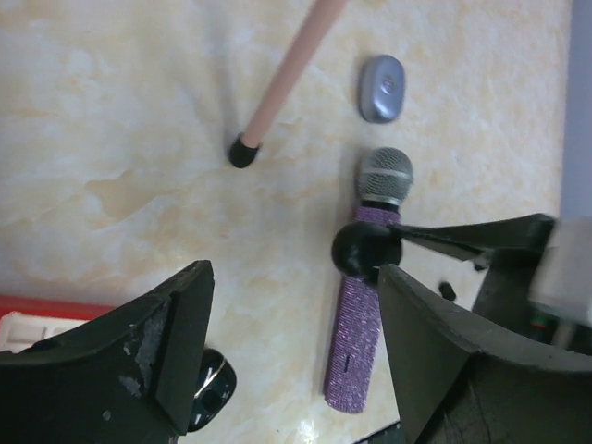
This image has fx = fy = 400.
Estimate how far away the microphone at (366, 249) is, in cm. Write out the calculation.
True size ≈ 23.3 cm
Opposite edges: (329, 405), (391, 148)
Apparent size = √((391 − 329)² + (405 − 148)²) = 264 px
Depth = focal length × true size ÷ apparent size = 400 × 23.3 ÷ 264 = 35.3 cm
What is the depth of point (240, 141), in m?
0.28
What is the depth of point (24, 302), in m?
0.21
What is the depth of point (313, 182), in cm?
35.0
